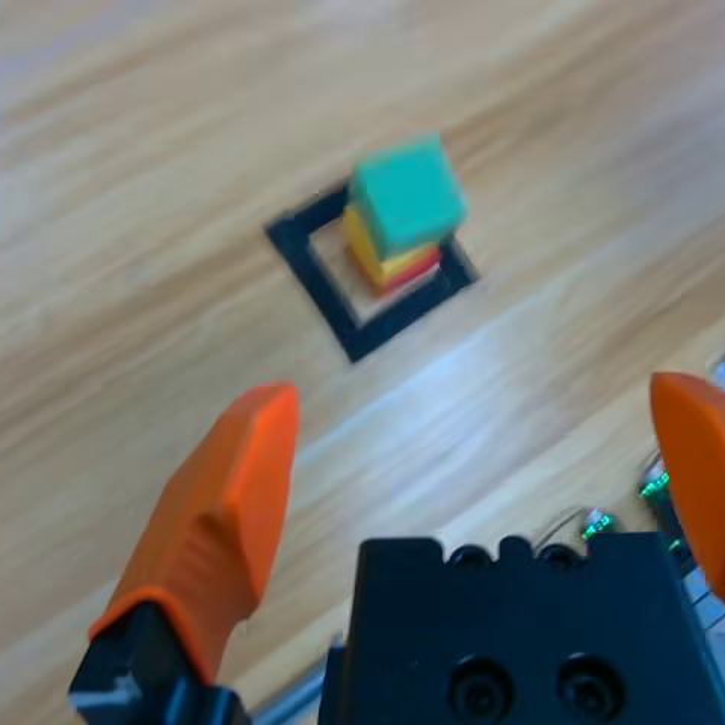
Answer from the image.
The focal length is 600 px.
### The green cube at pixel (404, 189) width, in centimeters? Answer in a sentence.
Measured across, the green cube at pixel (404, 189) comes to 4.5 cm.

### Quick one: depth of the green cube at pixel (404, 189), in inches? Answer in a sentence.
The depth of the green cube at pixel (404, 189) is 10.4 in.

